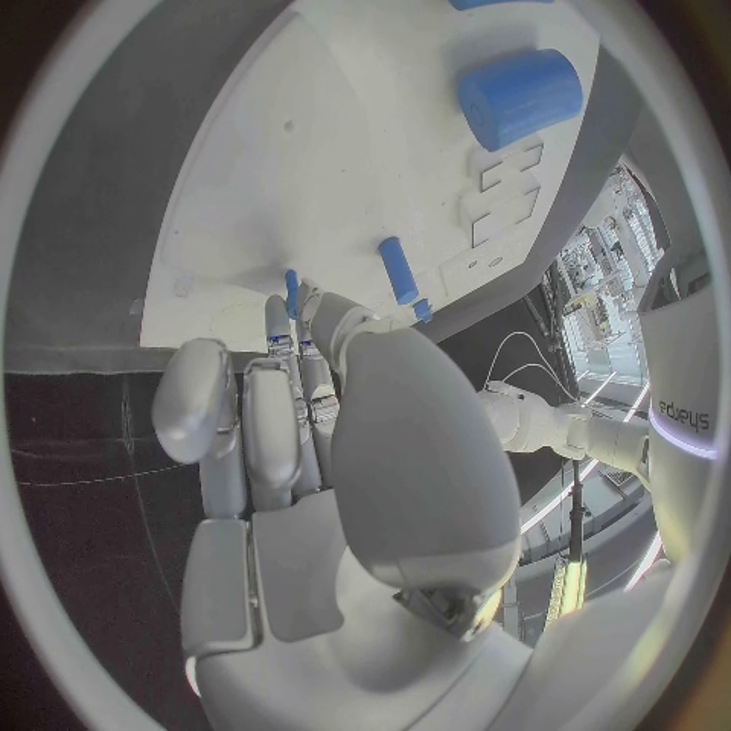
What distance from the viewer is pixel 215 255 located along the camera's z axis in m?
0.106

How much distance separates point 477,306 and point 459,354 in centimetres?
28.1

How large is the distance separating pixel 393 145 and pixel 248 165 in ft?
0.246

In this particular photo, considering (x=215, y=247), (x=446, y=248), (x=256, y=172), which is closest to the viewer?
(x=256, y=172)

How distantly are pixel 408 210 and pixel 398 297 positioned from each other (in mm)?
55

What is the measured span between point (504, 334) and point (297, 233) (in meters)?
0.823

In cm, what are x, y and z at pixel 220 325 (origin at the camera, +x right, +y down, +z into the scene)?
(-13.6, -3.1, 17.5)

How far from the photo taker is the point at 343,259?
0.162 meters

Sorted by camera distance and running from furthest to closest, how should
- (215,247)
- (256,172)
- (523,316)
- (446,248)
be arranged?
(523,316) > (446,248) > (215,247) > (256,172)

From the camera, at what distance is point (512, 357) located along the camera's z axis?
66.7cm

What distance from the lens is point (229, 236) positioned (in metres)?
0.100

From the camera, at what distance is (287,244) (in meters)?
0.126

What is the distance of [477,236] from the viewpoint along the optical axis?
0.499 ft

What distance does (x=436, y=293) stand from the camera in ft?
0.923

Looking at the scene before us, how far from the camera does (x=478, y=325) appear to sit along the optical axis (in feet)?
2.342

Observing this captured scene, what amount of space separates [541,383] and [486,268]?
2.156 ft

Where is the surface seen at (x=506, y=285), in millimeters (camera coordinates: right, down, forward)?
(341, -146, 392)

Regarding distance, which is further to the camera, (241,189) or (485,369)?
(485,369)

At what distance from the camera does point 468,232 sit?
6.10 inches

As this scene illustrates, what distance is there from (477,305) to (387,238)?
0.418 m

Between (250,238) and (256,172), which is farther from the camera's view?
(250,238)

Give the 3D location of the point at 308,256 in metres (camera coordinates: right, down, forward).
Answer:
(-0.038, -0.065, 0.144)
